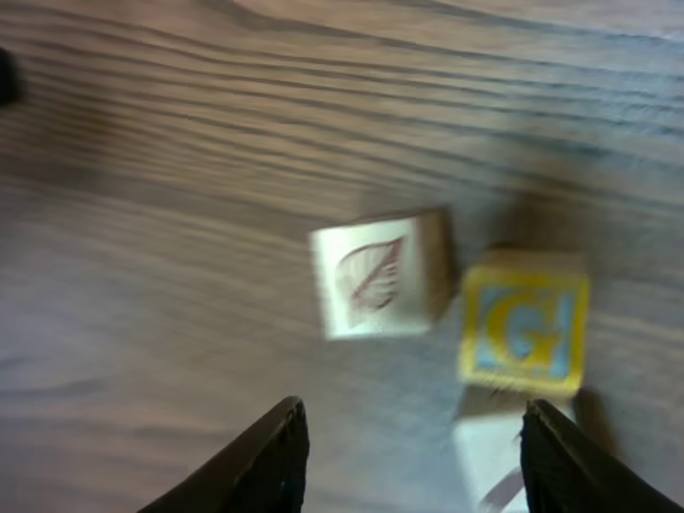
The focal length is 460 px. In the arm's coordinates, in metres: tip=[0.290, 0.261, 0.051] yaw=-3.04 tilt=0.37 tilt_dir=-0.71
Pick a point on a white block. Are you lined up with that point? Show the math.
White block: pixel (490, 418)
Going straight down, the gripper lands at: (458, 334)
Gap right in the picture ≈ 0.013 m
Gap up in the picture ≈ -0.011 m
Picture right, in the arm's axes = (cos(yaw), sin(yaw)) = (cos(-3.04), sin(-3.04)) = (-0.995, -0.101)
Picture up, in the arm's axes = (-sin(yaw), cos(yaw)) = (0.101, -0.995)
Move = gap right * picture right + gap up * picture up = 0.013 * (-0.995, -0.101) + (-0.011) * (0.101, -0.995) = (-0.014, 0.010) m
Target = tip + move = (0.290, 0.261) + (-0.014, 0.010) = (0.276, 0.271) m
Distance to move = sqrt((-0.014)^2 + 0.010^2) = 0.017 m
Lined up (within 0.02 m)? 0.017 < 0.02, so yes
